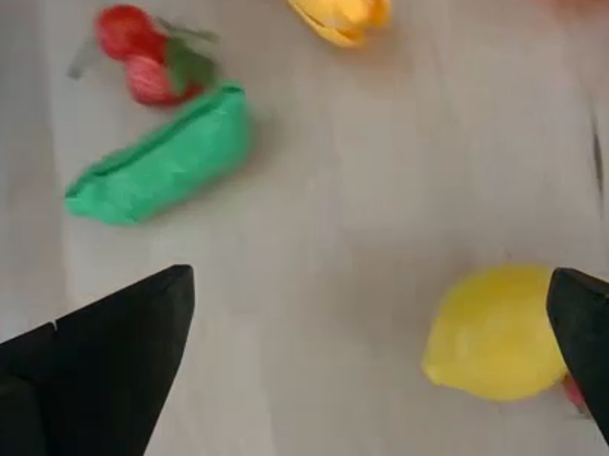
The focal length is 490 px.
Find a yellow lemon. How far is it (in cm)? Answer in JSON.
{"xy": [497, 335], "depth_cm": 14.6}
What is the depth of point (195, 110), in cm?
18.3
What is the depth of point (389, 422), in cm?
18.5
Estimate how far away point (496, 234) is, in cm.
18.3
